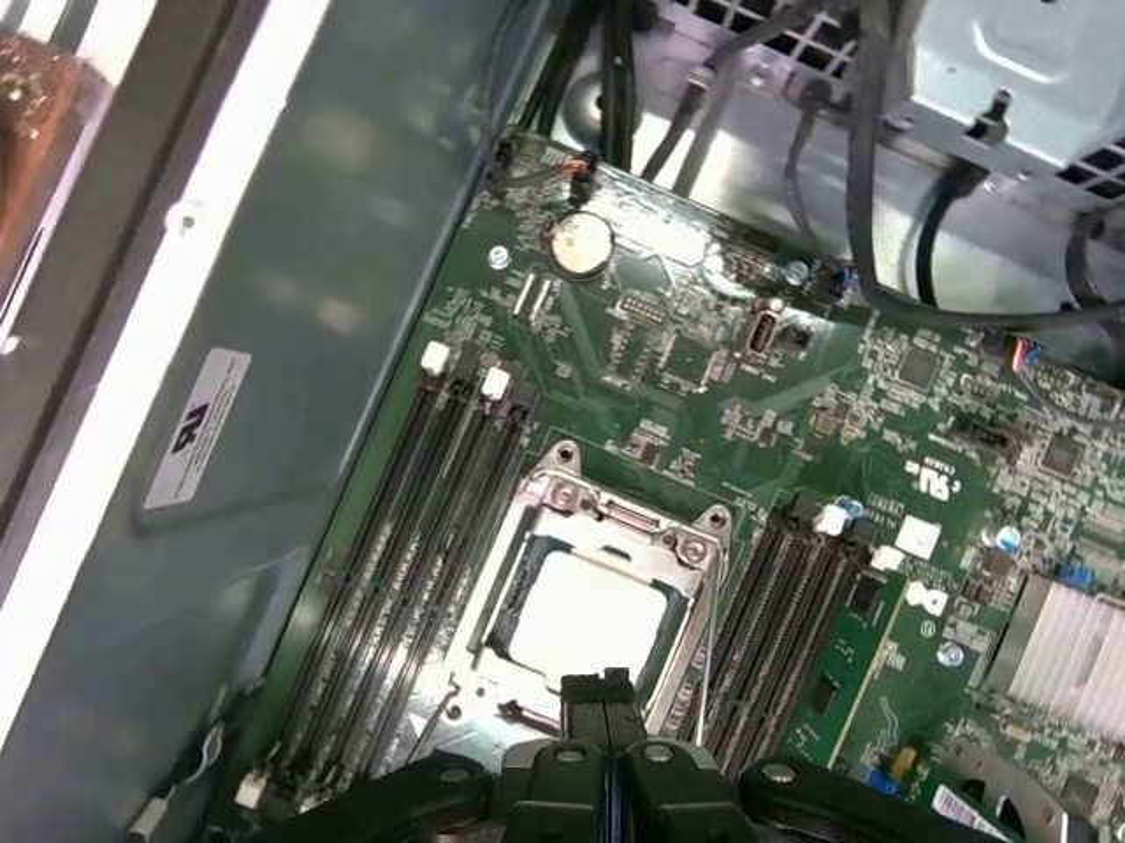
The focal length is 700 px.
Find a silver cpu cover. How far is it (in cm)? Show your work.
Position in the image: (595, 583)
Opposite edges: (543, 720), (634, 503)
Span in pixels = √((634 − 543)² + (720 − 503)²) = 235 px
Actual span ≈ 7.6 cm
Distance = focal length × actual span ÷ span in pixels = 700 × 7.6 ÷ 235 = 22.6 cm
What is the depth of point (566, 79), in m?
0.250
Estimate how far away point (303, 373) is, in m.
0.160
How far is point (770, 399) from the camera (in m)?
0.236
